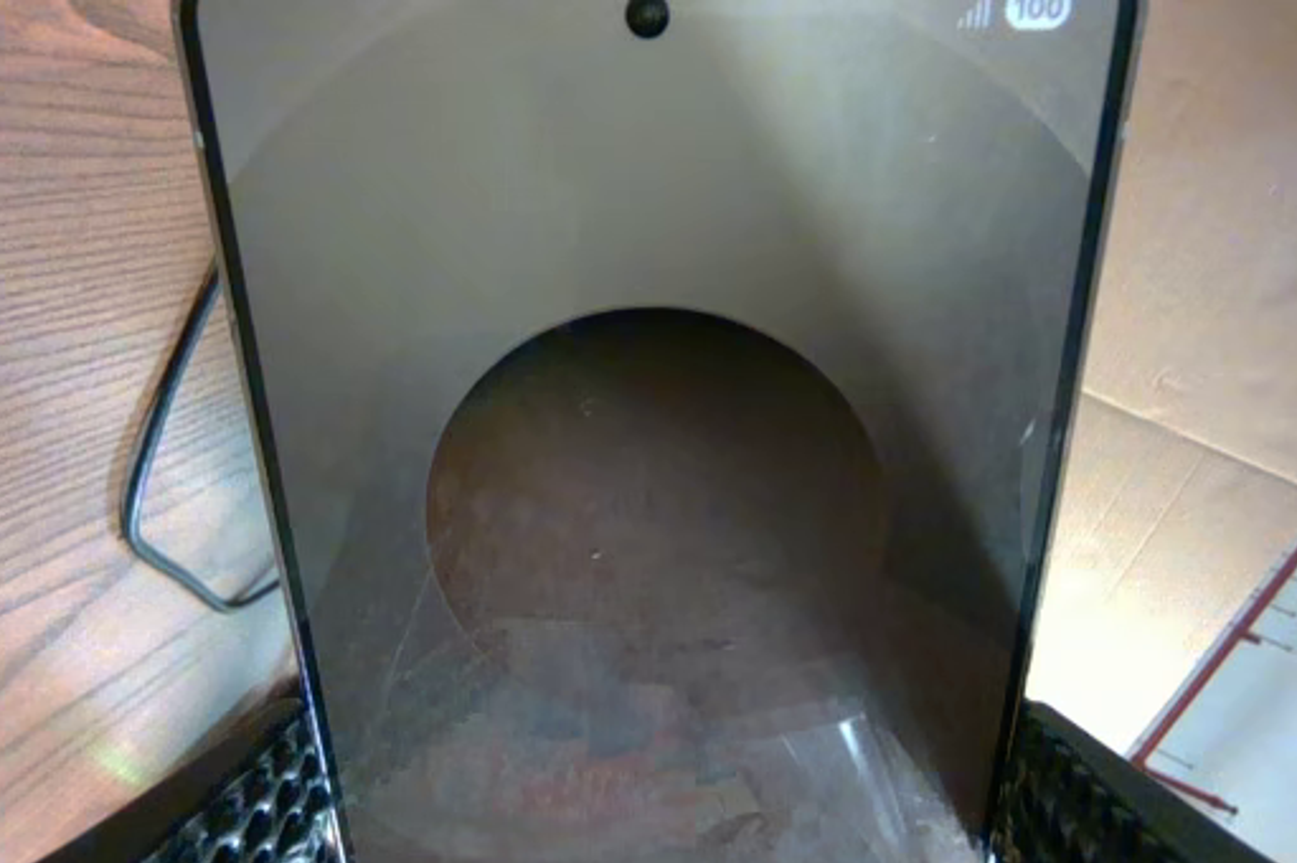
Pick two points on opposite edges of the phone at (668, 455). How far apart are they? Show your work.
Real span ~ 7.6 cm
Edge pixels: (260, 455), (1064, 455)
Span in the image = 1064 - 260 = 804 px
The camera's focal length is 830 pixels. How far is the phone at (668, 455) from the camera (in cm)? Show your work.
Depth = focal length * real span / span in the image = 830 * 7.6 / 804 = 7.8 cm
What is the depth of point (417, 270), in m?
0.073
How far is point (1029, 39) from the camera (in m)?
0.066
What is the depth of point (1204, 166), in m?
0.741
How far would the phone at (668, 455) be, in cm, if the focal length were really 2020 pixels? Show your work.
Depth = focal length * real span / span in the image = 2020 * 7.6 / 804 = 19.1 cm
